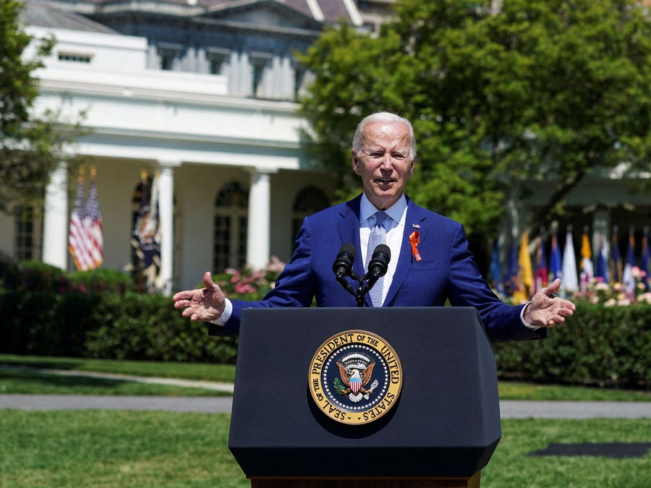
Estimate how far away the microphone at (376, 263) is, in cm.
474.6
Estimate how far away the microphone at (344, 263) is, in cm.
481.6
